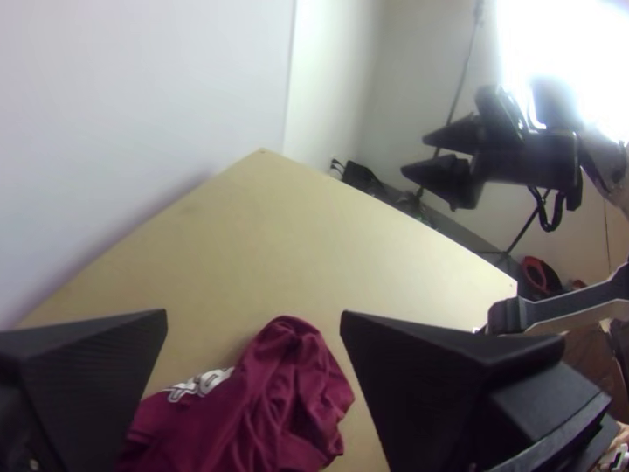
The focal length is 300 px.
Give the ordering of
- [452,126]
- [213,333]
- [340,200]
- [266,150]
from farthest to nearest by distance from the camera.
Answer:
[266,150] > [340,200] > [213,333] > [452,126]

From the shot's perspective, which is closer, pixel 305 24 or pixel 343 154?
pixel 305 24

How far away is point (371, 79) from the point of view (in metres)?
1.67

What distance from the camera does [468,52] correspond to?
900mm

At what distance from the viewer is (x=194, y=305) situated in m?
0.44

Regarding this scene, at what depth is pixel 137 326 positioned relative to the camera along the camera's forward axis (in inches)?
2.90

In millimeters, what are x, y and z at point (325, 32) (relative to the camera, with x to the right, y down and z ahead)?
(84, -794, 996)

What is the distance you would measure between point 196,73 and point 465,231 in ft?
6.59

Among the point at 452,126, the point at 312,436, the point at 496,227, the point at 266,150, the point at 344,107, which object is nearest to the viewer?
the point at 312,436

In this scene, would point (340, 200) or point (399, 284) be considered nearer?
point (399, 284)

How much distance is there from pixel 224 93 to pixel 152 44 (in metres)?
0.28

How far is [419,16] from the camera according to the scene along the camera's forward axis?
1286 mm

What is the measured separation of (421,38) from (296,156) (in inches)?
41.76

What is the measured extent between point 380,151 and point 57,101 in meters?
1.92

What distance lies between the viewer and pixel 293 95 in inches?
40.54

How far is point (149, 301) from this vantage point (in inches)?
16.80

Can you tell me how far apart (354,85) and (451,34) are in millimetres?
677

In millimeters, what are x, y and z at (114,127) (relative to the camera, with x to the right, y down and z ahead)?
(-388, -225, 475)

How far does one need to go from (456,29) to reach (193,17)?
145.1 centimetres

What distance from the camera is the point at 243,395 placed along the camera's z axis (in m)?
0.31

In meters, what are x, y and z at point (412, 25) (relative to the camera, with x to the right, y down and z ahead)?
(0.627, -1.170, 1.346)

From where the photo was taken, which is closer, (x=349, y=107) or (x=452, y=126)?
(x=452, y=126)

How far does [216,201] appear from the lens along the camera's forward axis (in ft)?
2.02
